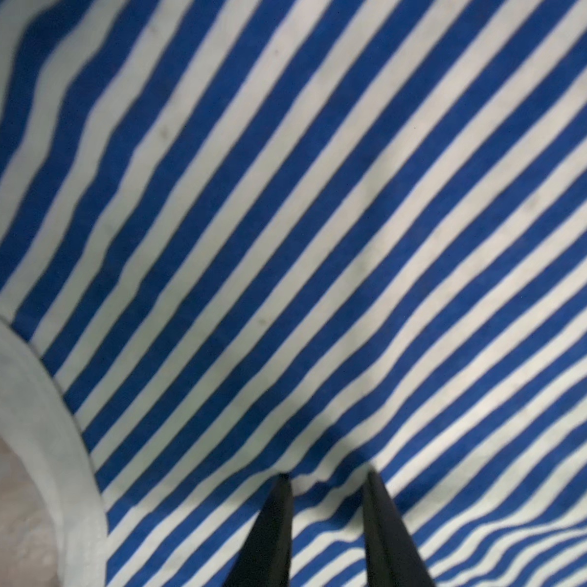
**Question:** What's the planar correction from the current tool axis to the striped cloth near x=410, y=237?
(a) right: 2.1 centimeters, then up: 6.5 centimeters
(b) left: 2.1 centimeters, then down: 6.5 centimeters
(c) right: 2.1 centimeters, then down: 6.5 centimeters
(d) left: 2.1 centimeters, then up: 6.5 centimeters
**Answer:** (a)

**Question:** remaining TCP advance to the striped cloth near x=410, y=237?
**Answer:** 1.2 centimeters

